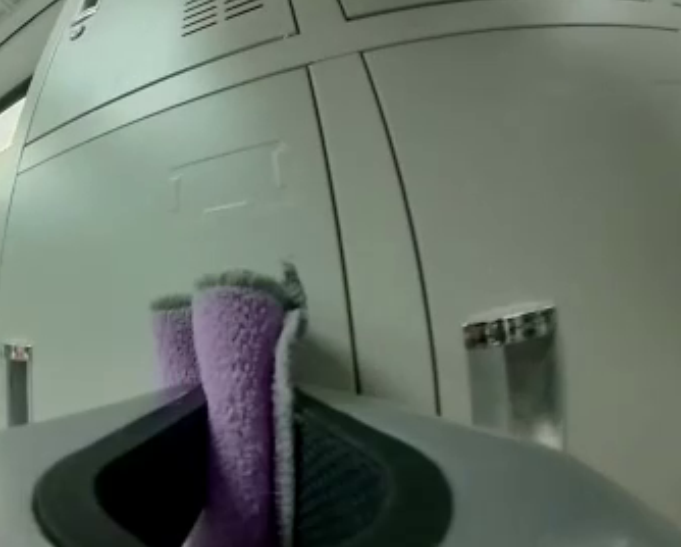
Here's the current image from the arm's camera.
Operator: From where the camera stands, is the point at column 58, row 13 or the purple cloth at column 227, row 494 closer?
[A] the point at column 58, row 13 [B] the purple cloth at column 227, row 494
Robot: [B]
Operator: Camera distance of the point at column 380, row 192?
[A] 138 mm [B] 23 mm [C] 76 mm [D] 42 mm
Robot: [A]
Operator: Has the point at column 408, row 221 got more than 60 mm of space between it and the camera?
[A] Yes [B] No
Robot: [A]
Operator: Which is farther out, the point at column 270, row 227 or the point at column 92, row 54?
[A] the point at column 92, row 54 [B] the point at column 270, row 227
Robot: [A]
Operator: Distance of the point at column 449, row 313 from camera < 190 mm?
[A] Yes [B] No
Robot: [A]
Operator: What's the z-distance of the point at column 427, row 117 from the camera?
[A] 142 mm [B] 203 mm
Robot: [A]
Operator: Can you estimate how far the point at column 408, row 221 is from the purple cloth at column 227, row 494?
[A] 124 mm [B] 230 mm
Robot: [A]
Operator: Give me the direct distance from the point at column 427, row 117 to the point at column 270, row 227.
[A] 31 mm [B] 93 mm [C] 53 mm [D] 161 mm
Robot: [B]
